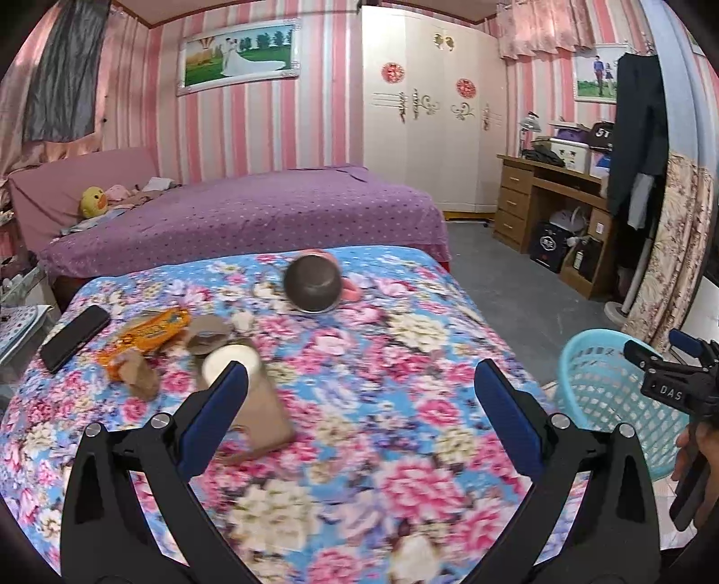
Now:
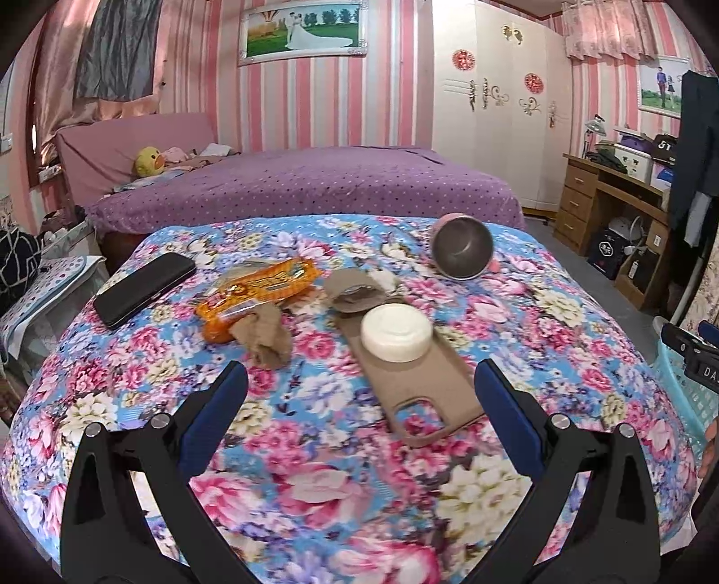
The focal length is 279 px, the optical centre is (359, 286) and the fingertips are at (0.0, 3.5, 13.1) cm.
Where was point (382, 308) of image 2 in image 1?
[220, 351]
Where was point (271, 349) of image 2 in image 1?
[138, 387]
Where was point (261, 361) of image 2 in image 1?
[138, 395]
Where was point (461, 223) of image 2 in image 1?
[306, 261]
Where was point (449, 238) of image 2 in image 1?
[296, 277]
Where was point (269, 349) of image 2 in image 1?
[137, 387]
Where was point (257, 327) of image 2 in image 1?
[127, 370]
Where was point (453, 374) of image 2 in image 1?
[271, 407]
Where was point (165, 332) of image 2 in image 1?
[86, 374]
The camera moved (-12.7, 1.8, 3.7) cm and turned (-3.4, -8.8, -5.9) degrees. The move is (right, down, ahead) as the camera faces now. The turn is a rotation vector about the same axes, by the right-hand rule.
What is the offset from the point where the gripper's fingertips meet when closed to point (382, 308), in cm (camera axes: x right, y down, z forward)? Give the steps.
Same point in image 1: (220, 351)
Lens distortion: too large to triangulate
Depth by eye ≈ 24.6 cm
Right of the camera = (x - centre x) × depth / focal length = (382 - 359) × 24.6 / 279 = 2.0 cm
Down from the camera = (y - centre y) × depth / focal length = (308 - 286) × 24.6 / 279 = 1.9 cm
Offset = (right, down, depth) - fingertips = (2.0, 1.9, 24.6) - (0.0, 3.5, 13.1) = (2.0, -1.6, 11.5) cm
If I closed now, would that point be between the fingertips? no
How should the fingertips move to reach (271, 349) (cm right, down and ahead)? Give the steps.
Same point in image 1: (138, 387)
Lens distortion: too large to triangulate
Depth by eye ≈ 19.3 cm
Right of the camera ≈ -6.4 cm
Down from the camera ≈ 4.7 cm
Offset = (right, down, depth) - fingertips = (-6.4, 4.7, 19.3) - (0.0, 3.5, 13.1) = (-6.4, 1.2, 6.2) cm
If I closed now, would that point be between the fingertips? no
